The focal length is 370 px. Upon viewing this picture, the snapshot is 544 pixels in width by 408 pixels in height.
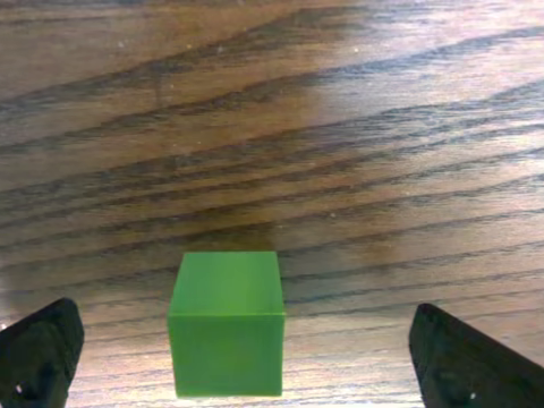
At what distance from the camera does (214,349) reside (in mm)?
81

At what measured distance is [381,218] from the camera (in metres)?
0.102

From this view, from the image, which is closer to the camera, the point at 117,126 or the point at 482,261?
the point at 117,126

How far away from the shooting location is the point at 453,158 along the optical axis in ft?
0.317

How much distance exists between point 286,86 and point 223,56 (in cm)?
1.6

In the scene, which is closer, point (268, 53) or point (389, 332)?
point (268, 53)

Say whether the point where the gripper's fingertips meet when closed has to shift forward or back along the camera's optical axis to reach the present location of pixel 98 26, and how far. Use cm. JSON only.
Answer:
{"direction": "back", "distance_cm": 2.1}

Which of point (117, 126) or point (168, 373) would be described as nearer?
point (117, 126)

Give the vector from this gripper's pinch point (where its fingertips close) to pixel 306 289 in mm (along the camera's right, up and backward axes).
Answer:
(17, 6, -11)

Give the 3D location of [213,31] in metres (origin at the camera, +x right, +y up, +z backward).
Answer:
(-0.013, 0.038, -0.081)

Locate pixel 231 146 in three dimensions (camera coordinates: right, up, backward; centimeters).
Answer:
(-1.0, 1.4, -9.1)

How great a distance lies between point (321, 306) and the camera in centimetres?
11.3

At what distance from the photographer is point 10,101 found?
3.24 inches

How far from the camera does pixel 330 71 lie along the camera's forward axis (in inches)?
3.39

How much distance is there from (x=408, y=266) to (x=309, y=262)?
29mm

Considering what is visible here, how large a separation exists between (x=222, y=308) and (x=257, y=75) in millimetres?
53

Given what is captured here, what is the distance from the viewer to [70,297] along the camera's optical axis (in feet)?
0.344

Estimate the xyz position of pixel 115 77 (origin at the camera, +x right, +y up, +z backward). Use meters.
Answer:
(-0.036, 0.029, -0.082)

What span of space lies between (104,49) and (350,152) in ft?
0.204

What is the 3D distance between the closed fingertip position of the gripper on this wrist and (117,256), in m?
0.040

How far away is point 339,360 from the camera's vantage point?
0.122 m

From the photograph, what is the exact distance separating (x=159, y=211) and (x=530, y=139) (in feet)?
0.313

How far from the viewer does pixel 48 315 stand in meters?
0.086

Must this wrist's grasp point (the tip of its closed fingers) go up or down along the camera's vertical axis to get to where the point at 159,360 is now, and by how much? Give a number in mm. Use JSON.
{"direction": "down", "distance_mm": 19}

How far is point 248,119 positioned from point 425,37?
4.3 centimetres
